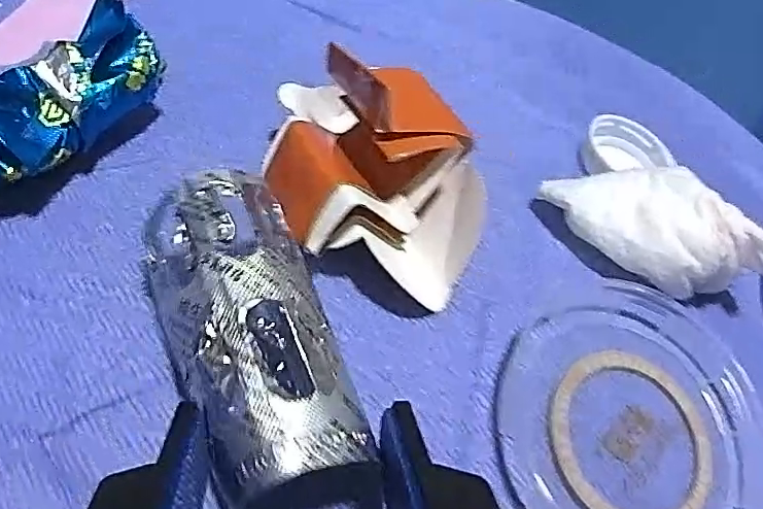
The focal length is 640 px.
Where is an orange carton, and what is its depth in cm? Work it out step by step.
Pixel: (373, 167)
Edges: (284, 123), (482, 220)
Span in pixels = √((482 − 284)² + (220 − 123)²) = 220 px
Real span ≈ 5.9 cm
Depth = focal length × real span / span in pixels = 640 × 5.9 / 220 = 17.2 cm
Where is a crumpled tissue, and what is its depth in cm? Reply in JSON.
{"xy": [654, 226], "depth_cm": 17.2}
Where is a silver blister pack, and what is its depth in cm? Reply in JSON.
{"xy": [259, 357], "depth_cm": 12.2}
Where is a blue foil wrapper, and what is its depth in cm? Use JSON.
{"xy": [36, 116], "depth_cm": 15.3}
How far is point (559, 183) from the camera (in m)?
0.188
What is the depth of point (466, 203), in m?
0.164
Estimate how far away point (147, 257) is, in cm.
15.3
